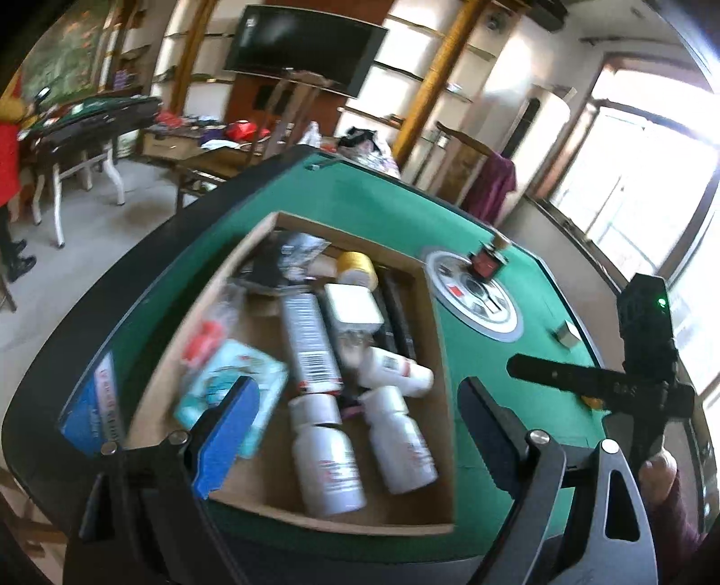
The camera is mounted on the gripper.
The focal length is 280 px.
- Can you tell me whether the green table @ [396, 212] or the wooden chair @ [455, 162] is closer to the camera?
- the green table
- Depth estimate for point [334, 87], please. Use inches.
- 66.4 inches
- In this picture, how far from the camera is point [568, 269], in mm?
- 1340 millimetres
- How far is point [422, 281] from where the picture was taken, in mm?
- 340 millimetres
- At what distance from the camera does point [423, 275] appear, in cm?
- 34.3 centimetres
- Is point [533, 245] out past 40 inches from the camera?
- yes
